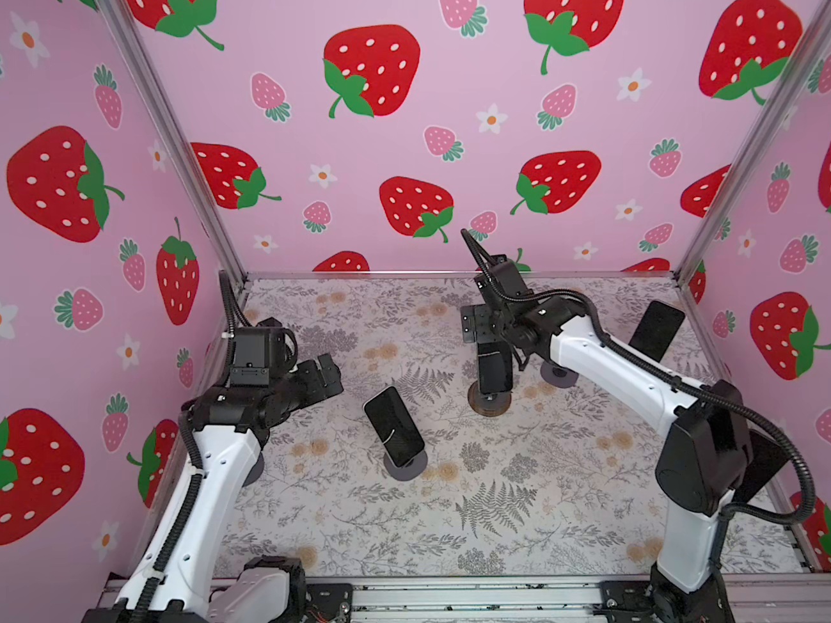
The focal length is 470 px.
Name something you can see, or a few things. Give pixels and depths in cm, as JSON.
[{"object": "grey stand", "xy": [406, 472], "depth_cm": 89.9}]
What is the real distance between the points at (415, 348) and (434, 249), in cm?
27.8
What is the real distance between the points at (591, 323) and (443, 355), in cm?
51.9
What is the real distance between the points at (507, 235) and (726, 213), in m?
0.51
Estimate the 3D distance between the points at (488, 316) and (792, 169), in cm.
67.0
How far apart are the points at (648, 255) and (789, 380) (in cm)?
45.3
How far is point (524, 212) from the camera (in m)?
1.13
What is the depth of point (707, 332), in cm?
117.7
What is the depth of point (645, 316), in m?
0.95
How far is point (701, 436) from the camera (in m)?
0.47
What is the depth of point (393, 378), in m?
1.04
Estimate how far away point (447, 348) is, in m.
1.09
